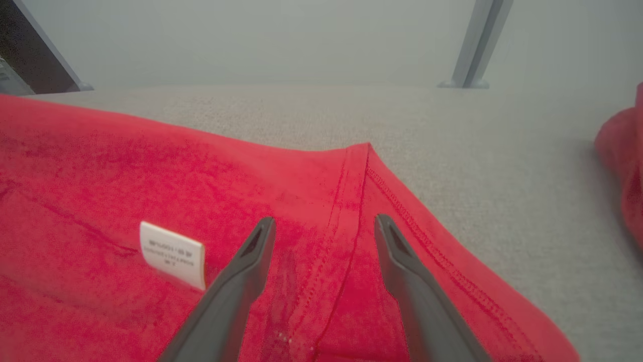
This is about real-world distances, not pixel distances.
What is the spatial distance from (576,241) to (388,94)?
0.20m

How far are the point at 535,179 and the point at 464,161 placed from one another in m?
0.05

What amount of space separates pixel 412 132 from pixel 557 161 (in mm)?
106

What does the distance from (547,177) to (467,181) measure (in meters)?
0.06

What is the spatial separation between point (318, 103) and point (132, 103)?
0.23 metres

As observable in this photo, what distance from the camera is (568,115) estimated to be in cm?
21.5

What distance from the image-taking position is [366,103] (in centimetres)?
24.7

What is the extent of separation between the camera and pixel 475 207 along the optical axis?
154 mm

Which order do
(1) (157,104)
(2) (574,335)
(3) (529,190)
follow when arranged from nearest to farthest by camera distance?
1. (2) (574,335)
2. (3) (529,190)
3. (1) (157,104)

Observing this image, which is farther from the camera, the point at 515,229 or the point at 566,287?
the point at 515,229

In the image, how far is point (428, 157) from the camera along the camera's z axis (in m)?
0.19

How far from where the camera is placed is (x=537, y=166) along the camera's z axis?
0.568ft

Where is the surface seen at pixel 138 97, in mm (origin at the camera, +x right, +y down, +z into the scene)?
(-228, -130, 305)

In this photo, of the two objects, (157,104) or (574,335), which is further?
(157,104)

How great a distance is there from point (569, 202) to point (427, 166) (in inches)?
3.51

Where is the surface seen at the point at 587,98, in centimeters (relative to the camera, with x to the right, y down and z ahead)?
(26.9, -10.3, 23.5)

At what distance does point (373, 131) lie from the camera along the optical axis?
8.36 inches

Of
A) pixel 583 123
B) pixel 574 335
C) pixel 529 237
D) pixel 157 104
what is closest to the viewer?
pixel 574 335

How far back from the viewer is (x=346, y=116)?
0.23 meters

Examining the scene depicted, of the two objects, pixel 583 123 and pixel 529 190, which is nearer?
pixel 529 190

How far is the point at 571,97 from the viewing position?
236mm

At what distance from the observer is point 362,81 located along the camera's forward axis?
49.1 cm

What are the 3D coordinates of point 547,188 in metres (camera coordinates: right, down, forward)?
(0.150, -0.008, 0.160)
